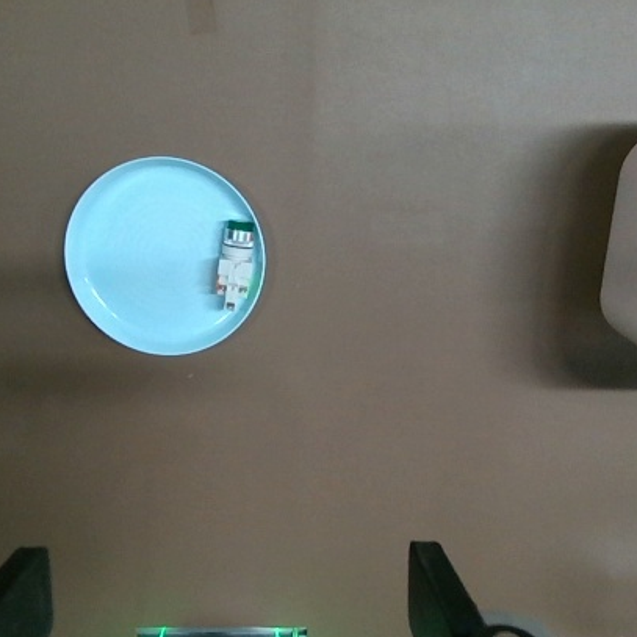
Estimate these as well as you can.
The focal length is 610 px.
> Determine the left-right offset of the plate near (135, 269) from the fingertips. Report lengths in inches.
4.7 in to the left.
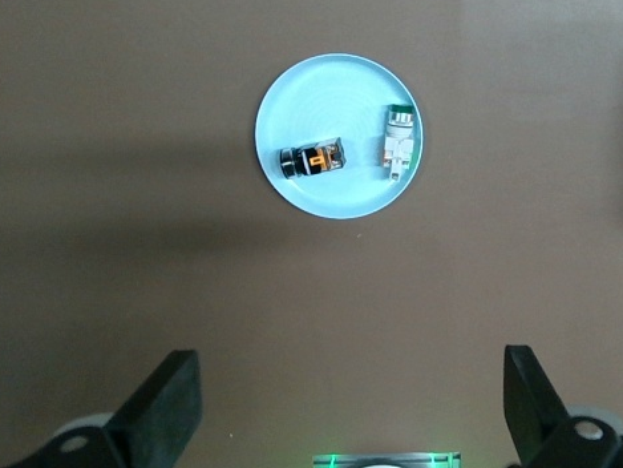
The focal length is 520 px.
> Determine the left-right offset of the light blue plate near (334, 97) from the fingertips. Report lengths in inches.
2.0 in to the left.
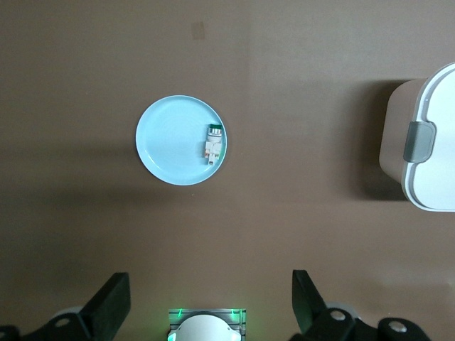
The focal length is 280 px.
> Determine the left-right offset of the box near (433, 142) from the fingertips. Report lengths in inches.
12.8 in to the right.
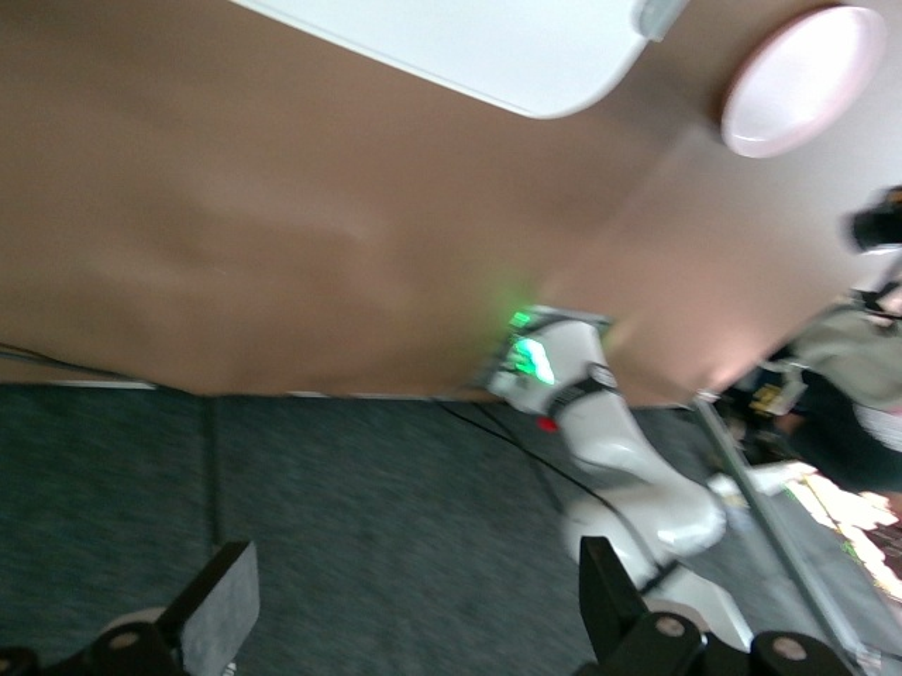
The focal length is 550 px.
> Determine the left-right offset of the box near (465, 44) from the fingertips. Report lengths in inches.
0.7 in to the right.
